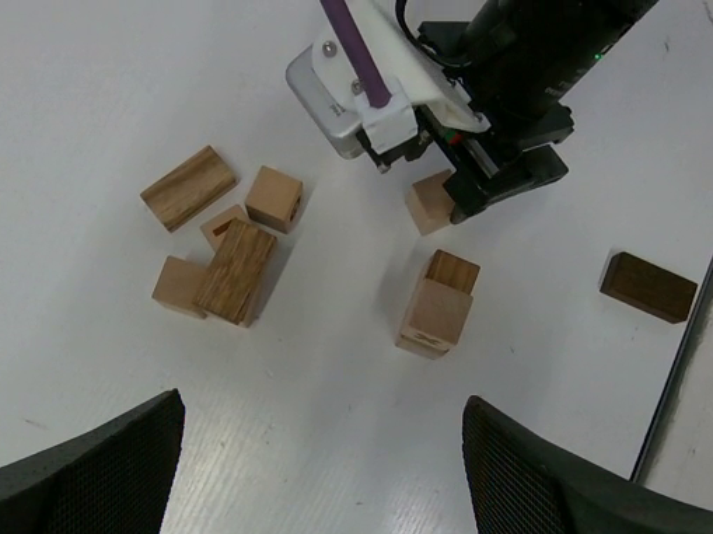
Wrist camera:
Which sideways nudge to the darker brown block at pixel 638,283 is the risky one with the plain cube at pixel 276,195 nearby, right or left from the camera's view? left
Cropping away the half of the image without the darker brown block at pixel 638,283, which half would be kept, right or left? right
